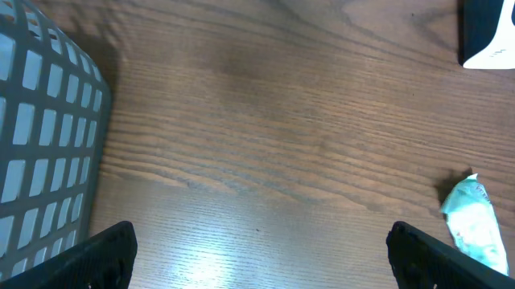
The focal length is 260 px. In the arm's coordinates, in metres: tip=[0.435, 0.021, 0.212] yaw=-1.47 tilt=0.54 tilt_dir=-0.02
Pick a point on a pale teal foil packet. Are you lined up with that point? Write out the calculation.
Pale teal foil packet: at (467, 208)
Where the gripper would land: (243, 188)
Offset right in the picture ≈ 0.264 m
Offset up in the picture ≈ -0.020 m
Picture right, in the arm's axes = (cos(yaw), sin(yaw)) = (cos(-1.47), sin(-1.47)) = (0.101, -0.995)
Picture up, in the arm's axes = (-sin(yaw), cos(yaw)) = (0.995, 0.101)
Move = offset right * picture right + offset up * picture up = 0.264 * (0.101, -0.995) + (-0.020) * (0.995, 0.101) = (0.007, -0.265) m
Goal = tip + move = (0.435, 0.021) + (0.007, -0.265) = (0.442, -0.244) m
Distance to move = sqrt(0.007^2 + (-0.265)^2) = 0.265 m
Lined up (within 0.02 m)? 0.265 >= 0.02, so no
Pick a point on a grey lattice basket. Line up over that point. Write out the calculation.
Grey lattice basket: at (54, 91)
Where the gripper would land: (243, 188)
Offset right in the picture ≈ -0.142 m
Offset up in the picture ≈ 0.079 m
Picture right, in the arm's axes = (cos(yaw), sin(yaw)) = (cos(-1.47), sin(-1.47)) = (0.101, -0.995)
Picture up, in the arm's axes = (-sin(yaw), cos(yaw)) = (0.995, 0.101)
Move = offset right * picture right + offset up * picture up = -0.142 * (0.101, -0.995) + 0.079 * (0.995, 0.101) = (0.064, 0.149) m
Goal = tip + move = (0.435, 0.021) + (0.064, 0.149) = (0.499, 0.170) m
Distance to move = sqrt(0.064^2 + 0.149^2) = 0.162 m
Lined up before the move (within 0.02 m)? 0.162 >= 0.02, so no
